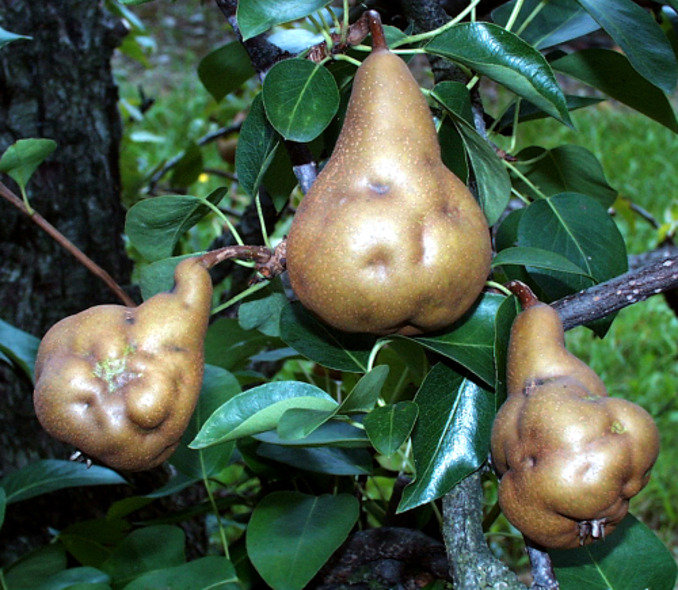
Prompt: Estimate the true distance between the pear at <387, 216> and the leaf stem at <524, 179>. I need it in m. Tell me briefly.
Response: ~0.149 m

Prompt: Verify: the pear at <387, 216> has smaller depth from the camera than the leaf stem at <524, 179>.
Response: yes

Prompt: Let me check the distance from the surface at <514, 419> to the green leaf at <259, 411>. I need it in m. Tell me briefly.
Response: Close to 0.090 m.

